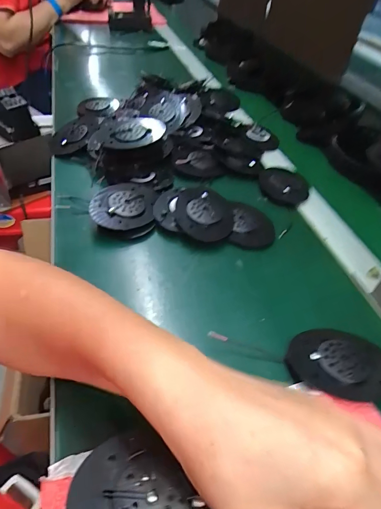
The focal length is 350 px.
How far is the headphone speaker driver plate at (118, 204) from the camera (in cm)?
40.3
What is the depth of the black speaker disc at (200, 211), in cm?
40.5
